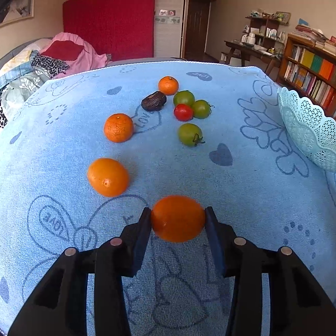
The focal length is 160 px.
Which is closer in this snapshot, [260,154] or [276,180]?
[276,180]

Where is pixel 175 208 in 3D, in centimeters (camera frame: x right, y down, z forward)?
(0.5, 2.8, 10.7)

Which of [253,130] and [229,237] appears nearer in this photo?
[229,237]

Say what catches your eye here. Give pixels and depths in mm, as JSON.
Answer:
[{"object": "blue towel", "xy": [256, 181], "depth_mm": 169}, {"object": "orange", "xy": [177, 218], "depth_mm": 104}]

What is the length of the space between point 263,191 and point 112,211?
0.166m

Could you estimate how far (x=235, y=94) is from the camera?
0.974 feet

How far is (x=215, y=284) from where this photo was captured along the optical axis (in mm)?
105

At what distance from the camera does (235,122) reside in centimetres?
23.6

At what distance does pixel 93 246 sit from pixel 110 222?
30mm

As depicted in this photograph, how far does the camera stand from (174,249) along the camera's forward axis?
0.414 feet

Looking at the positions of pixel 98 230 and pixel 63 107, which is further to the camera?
pixel 63 107

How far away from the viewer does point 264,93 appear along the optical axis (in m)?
0.319

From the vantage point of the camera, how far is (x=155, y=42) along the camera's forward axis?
2.428 meters

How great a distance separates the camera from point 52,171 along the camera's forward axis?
168 millimetres

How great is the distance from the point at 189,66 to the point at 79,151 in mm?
414

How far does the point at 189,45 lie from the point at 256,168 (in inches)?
215.66

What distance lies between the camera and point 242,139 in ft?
0.692

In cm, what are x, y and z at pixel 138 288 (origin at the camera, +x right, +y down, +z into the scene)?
(-2.6, 10.0, 10.3)
